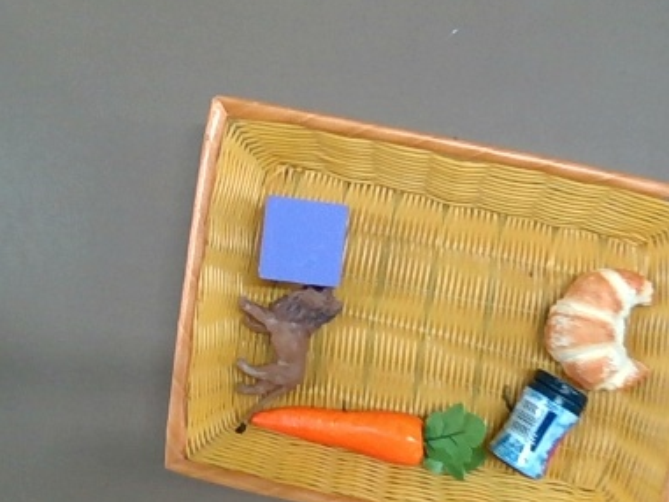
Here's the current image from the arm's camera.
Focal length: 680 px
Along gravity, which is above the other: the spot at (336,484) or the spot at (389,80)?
The spot at (336,484).
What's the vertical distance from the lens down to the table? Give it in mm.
Roughly 563 mm.
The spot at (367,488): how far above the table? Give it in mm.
Roughly 44 mm.
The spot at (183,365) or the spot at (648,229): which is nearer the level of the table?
The spot at (648,229).
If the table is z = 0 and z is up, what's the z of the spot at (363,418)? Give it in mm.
Roughly 16 mm.
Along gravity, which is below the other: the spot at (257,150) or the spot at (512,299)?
The spot at (512,299).
